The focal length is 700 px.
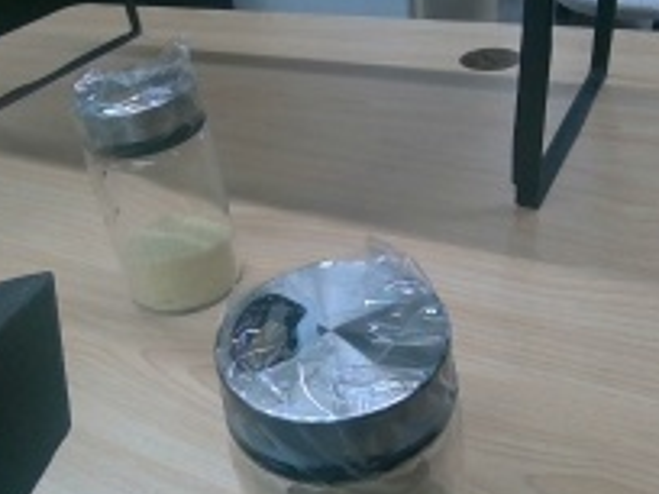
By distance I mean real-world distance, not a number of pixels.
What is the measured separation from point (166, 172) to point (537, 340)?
0.702 feet

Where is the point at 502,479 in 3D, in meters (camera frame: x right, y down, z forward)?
(0.072, 0.097, 0.294)

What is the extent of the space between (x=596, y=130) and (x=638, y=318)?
22.4cm

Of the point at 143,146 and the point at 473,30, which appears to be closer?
the point at 143,146

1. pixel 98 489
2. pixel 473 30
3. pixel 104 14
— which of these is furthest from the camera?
pixel 104 14

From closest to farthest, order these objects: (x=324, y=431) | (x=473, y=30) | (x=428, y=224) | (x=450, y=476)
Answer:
(x=324, y=431) → (x=450, y=476) → (x=428, y=224) → (x=473, y=30)

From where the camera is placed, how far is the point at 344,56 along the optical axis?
2.444 feet

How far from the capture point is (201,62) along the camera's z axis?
30.60 inches

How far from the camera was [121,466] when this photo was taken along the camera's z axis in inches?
12.66

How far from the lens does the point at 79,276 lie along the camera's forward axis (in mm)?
456

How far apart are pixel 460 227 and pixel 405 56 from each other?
32.7 cm

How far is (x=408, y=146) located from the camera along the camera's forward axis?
0.56 metres

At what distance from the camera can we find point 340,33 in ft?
2.65

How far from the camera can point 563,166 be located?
0.50 m

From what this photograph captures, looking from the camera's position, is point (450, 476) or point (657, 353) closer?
point (450, 476)

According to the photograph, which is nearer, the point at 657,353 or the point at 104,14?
the point at 657,353

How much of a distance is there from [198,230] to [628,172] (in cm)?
29.5

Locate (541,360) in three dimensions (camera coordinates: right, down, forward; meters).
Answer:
(0.104, 0.056, 0.347)

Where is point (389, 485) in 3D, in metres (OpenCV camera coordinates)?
(0.016, 0.064, 0.189)

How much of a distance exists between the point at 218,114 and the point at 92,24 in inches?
16.43

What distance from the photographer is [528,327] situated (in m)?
0.37

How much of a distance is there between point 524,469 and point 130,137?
25.0 centimetres

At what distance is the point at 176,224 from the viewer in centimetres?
39.2
